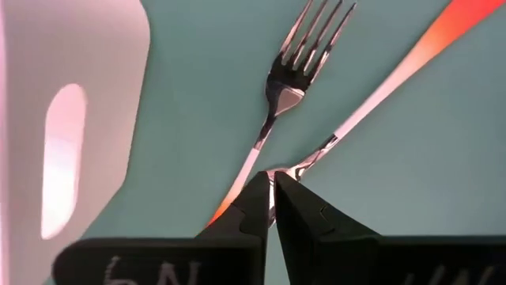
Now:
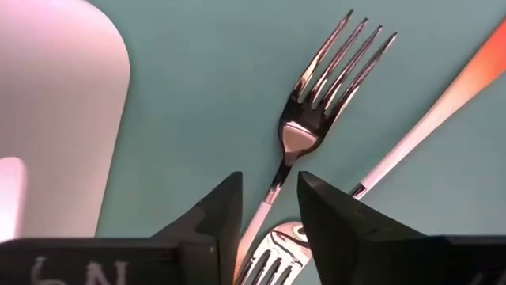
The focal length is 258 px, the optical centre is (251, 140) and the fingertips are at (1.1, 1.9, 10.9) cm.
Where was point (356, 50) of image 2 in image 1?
[327, 19]
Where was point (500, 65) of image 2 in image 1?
[453, 33]
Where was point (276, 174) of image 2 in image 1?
[264, 124]
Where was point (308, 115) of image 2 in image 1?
[291, 75]
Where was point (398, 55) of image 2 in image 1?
[365, 20]
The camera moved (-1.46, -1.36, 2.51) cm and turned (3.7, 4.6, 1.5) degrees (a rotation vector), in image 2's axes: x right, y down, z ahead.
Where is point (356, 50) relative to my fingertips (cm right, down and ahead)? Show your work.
In image 1: (327, 19)
Lens distortion: small
Without the rotation = (327, 19) rotated by (-3.7, -4.6, -1.5) degrees = (300, 39)
Parallax in x = 300 - 356 = -56 px
Pixels from centre = 300 - 251 = 49 px
Depth = (focal length * move right - pixels from centre * move ahead) / parallax = (258 * (-1.46) - 49 * 2.51) / (-56) = (-376.68 - 122.99) / (-56) = -499.67 / (-56) = 8.9 cm
Right of the camera = (x - centre x) * depth / focal length = (356 - 251) * 8.9 / 258 = 3.6 cm
Down from the camera = (y - centre y) * depth / focal length = (50 - 140) * 8.9 / 258 = -3.1 cm
Offset = (right, down, depth) - fingertips = (3.6, -3.1, 8.9) - (1.1, 1.9, 10.9) = (2.5, -5.0, -2.0) cm
Is that point where the fingertips would close? no
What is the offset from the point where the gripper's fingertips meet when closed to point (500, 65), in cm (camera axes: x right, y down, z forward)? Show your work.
In image 1: (453, 33)
Lens distortion: small
Without the rotation = (453, 33) rotated by (-3.7, -4.6, -1.5) degrees = (415, 53)
Parallax in x = 415 - 500 = -85 px
Pixels from centre = 415 - 251 = 164 px
Depth = (focal length * move right - pixels from centre * move ahead) / parallax = (258 * (-1.46) - 164 * 2.51) / (-85) = (-376.68 - 411.64) / (-85) = -788.32 / (-85) = 9.3 cm
Right of the camera = (x - centre x) * depth / focal length = (500 - 251) * 9.3 / 258 = 9.0 cm
Down from the camera = (y - centre y) * depth / focal length = (65 - 140) * 9.3 / 258 = -2.7 cm
Offset = (right, down, depth) - fingertips = (9.0, -2.7, 9.3) - (1.1, 1.9, 10.9) = (7.9, -4.6, -1.6) cm
Is that point where the fingertips would close? no
